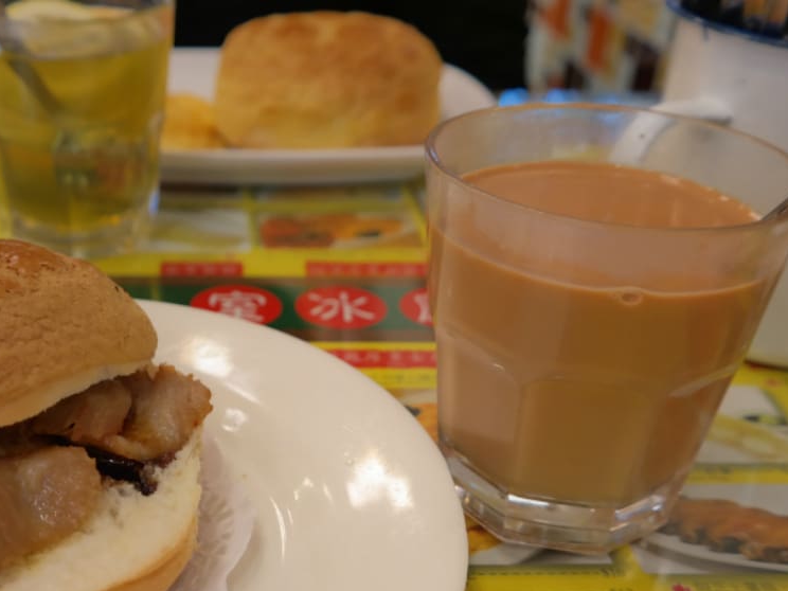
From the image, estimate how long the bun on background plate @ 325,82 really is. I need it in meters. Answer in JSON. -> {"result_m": 0.088}
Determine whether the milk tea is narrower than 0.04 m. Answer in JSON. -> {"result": false}
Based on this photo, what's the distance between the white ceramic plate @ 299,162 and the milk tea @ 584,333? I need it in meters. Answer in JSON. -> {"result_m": 0.214}
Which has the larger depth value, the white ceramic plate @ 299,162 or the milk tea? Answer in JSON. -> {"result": "white ceramic plate"}
